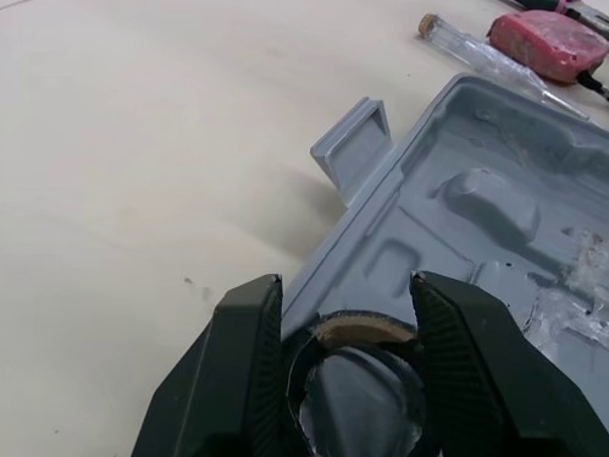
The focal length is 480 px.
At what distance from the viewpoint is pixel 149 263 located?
135 millimetres

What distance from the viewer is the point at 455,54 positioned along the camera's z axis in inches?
10.38

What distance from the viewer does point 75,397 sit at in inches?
4.19

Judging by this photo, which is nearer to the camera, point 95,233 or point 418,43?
point 95,233

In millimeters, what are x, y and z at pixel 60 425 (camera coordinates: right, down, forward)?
(-53, 43, 102)

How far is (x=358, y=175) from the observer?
151 mm

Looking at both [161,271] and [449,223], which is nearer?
[161,271]

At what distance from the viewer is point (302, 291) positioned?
12.0 cm

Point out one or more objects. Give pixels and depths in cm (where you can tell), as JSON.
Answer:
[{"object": "clear-handled screwdriver", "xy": [496, 60]}, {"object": "pink tape measure", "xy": [551, 47], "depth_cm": 27.1}]

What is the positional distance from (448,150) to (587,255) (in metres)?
0.067

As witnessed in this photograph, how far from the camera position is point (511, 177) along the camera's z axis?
0.630 ft

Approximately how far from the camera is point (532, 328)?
141 mm

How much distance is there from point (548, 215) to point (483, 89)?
68 millimetres

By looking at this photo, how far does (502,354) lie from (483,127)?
16.6 centimetres

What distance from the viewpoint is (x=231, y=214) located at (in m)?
0.152

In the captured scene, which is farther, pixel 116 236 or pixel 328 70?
pixel 328 70

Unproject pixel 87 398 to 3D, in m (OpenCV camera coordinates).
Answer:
(-0.049, 0.039, 0.106)
